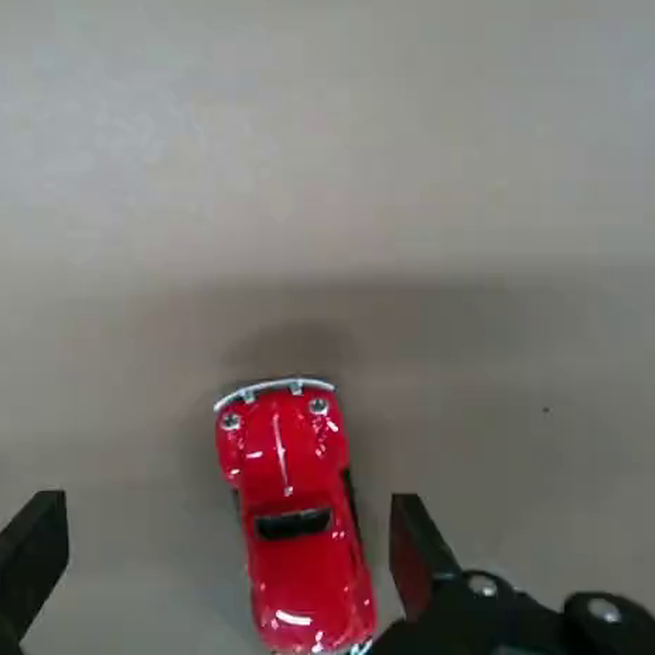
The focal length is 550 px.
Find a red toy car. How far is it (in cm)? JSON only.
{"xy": [279, 432], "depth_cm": 18.5}
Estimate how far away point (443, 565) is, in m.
0.105
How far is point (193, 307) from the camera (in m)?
0.202
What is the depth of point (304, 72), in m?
0.186
